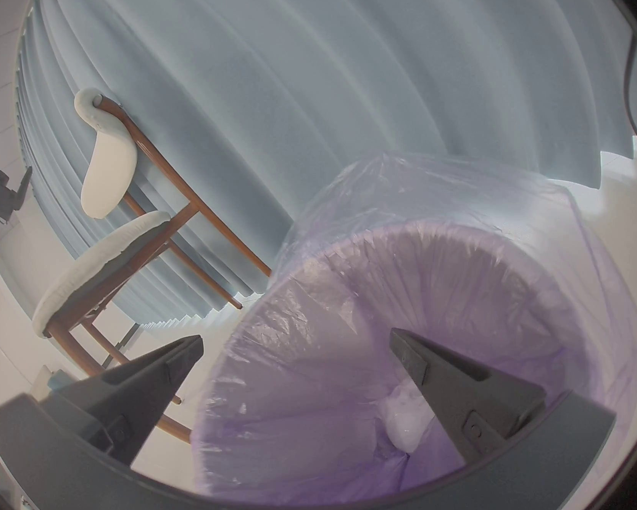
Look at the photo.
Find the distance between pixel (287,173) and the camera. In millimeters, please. ~329 mm
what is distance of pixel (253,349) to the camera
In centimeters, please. ~16.7 cm
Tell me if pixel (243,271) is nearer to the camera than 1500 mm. yep
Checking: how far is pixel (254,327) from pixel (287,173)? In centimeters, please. ~26.2 cm
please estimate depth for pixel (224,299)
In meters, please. ~0.757 m
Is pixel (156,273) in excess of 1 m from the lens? nope
